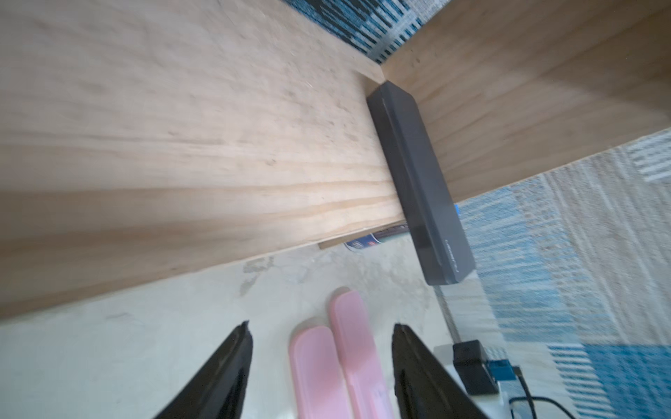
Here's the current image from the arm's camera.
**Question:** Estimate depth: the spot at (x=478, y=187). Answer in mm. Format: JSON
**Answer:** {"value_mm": 259}

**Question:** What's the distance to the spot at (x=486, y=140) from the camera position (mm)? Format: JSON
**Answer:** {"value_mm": 253}

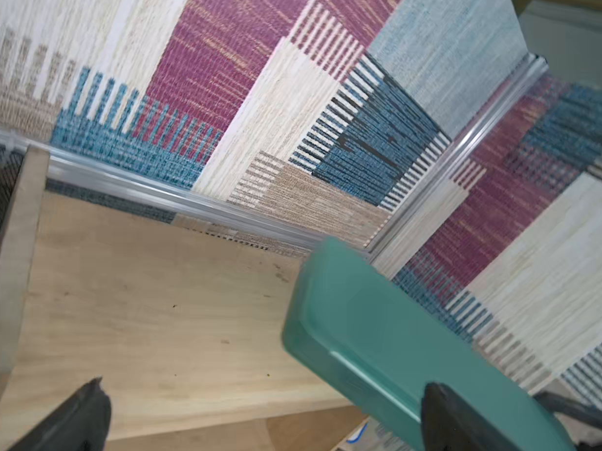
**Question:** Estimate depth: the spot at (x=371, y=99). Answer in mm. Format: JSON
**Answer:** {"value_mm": 588}

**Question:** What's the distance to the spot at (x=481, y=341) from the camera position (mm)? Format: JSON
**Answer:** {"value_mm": 750}

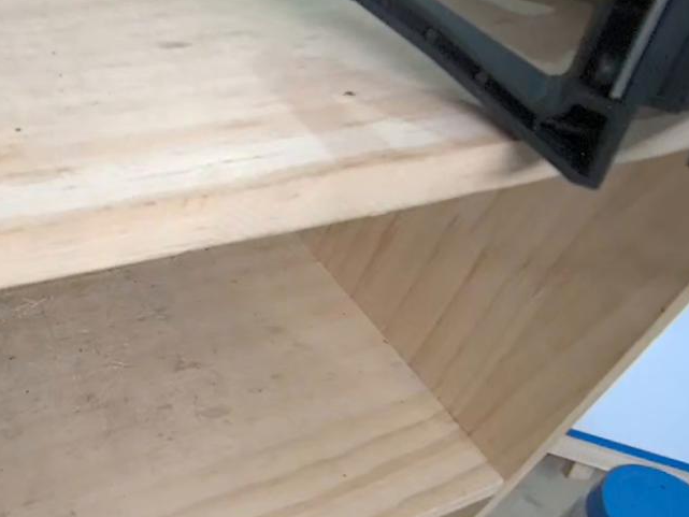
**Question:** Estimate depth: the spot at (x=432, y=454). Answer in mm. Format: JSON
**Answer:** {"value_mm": 420}

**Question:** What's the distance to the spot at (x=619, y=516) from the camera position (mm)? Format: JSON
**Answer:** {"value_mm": 450}

